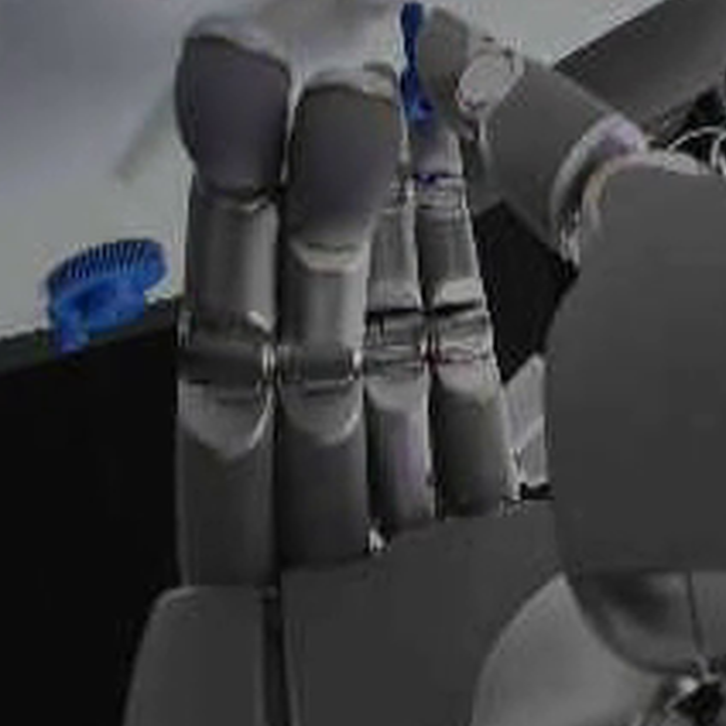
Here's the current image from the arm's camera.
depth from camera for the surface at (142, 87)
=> 117 millimeters
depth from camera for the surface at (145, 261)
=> 220 millimeters
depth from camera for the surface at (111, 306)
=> 228 millimeters
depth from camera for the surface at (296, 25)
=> 116 millimeters
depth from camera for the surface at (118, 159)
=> 146 millimeters
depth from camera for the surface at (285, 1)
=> 106 millimeters
